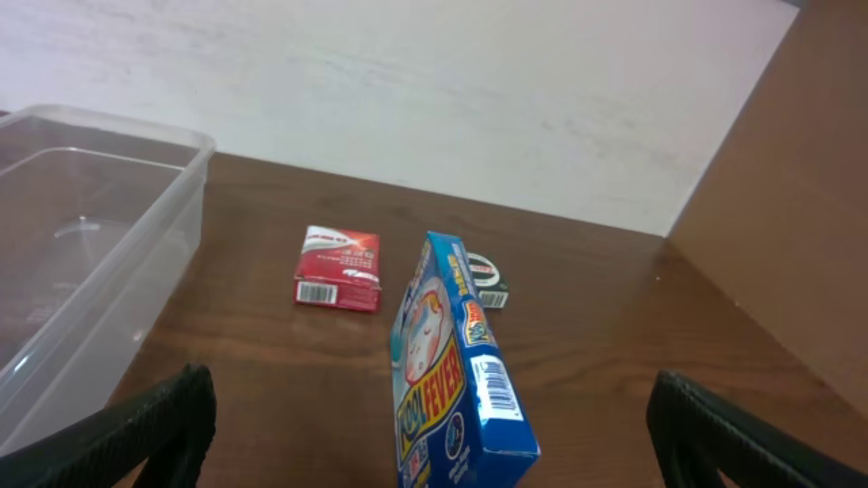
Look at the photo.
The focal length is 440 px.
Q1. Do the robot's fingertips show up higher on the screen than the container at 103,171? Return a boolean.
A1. false

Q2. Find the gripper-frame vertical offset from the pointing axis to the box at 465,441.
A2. 0.085 m down

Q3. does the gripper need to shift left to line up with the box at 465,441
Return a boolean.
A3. false

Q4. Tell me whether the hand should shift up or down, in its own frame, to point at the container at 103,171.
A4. down

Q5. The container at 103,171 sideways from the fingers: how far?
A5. 0.272 m left

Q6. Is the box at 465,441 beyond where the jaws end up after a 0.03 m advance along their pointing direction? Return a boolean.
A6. true

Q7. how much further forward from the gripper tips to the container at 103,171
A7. approx. 0.278 m

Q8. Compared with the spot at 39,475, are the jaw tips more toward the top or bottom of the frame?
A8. top

